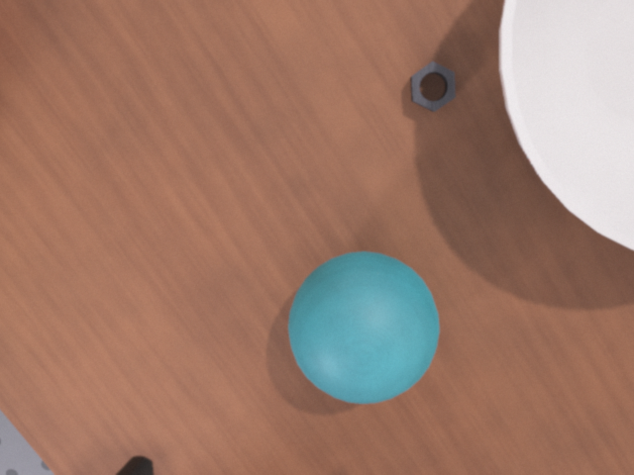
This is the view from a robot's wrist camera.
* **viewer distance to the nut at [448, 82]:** 20.5 cm.
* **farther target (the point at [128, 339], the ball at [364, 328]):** The point at [128, 339].
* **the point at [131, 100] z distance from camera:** 22.6 cm.
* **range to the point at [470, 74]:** 21.2 cm.
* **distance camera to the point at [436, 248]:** 22.8 cm.
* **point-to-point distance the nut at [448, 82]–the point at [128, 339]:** 17.5 cm.
